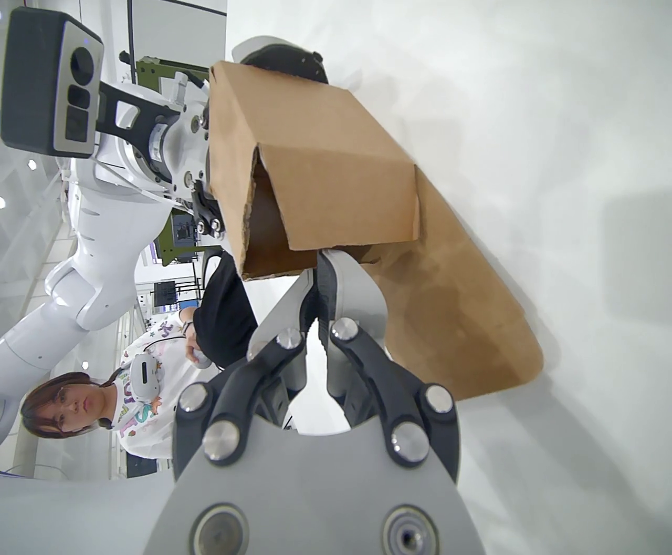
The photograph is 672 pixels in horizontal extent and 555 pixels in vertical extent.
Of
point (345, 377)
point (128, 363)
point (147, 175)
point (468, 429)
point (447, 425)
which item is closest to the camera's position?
point (447, 425)

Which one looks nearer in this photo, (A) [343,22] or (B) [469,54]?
(B) [469,54]

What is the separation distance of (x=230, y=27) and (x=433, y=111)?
0.427 metres

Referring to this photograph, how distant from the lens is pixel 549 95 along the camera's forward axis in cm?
7.2

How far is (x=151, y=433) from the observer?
74.7 centimetres

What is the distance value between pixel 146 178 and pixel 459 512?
295 millimetres

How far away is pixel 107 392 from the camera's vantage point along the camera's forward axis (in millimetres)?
749

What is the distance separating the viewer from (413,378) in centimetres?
7.5

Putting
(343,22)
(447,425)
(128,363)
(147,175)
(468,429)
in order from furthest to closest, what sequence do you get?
(128,363) > (147,175) > (343,22) > (468,429) > (447,425)

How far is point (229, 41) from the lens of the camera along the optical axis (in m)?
0.370

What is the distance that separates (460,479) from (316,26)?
30.5 cm

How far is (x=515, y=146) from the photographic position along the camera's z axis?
8.4cm

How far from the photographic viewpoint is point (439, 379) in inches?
4.91

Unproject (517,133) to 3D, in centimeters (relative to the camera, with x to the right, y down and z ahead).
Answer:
(6.5, -4.4, 8.2)

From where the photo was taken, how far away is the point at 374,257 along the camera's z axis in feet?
0.502

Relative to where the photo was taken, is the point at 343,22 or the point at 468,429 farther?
the point at 343,22

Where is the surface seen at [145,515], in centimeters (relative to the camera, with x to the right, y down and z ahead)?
(-26.7, 36.7, 31.3)

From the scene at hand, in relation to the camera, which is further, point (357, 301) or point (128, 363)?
point (128, 363)

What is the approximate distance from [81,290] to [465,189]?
488 millimetres

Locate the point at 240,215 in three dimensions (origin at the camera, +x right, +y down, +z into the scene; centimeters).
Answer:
(-4.3, -2.3, 12.0)

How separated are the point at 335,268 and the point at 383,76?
11.0 cm

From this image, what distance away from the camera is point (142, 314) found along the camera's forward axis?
4516 mm

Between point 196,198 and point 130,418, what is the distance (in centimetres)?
95.6
